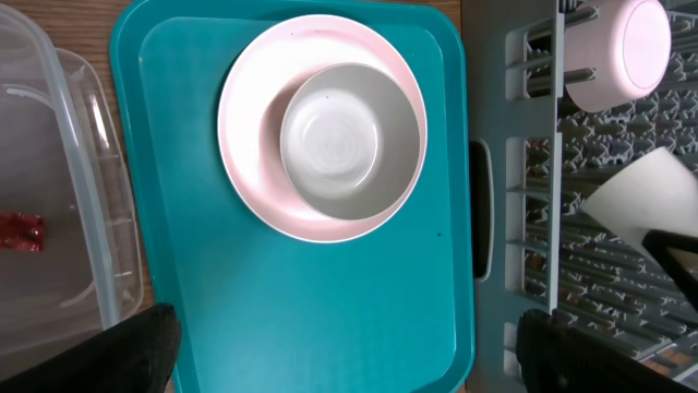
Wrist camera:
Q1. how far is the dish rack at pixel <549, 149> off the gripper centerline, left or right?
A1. Right: 174 millimeters.

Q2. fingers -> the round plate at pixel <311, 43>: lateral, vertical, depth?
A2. Left: 32 millimeters, up: 58 millimeters, forward: 248 millimeters.

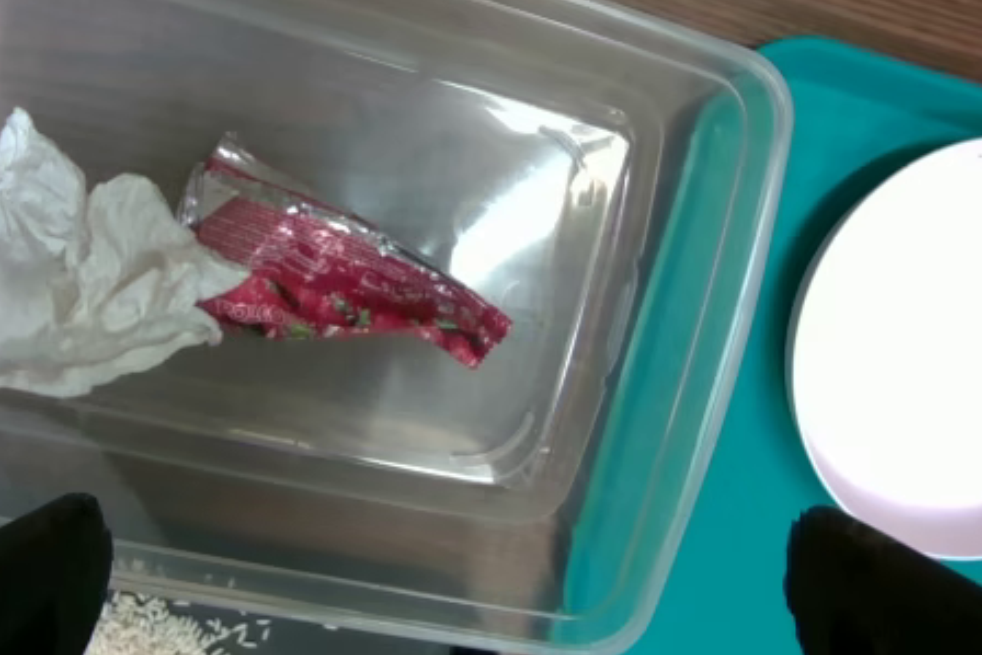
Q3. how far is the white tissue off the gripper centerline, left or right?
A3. Left: 116 millimeters.

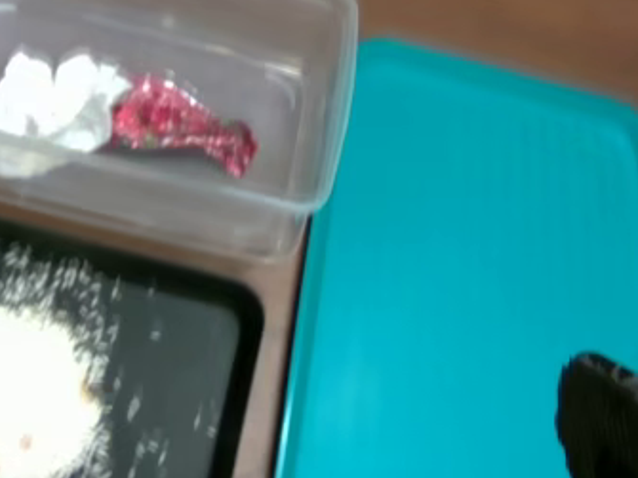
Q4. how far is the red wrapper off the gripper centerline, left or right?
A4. Left: 78 millimeters.

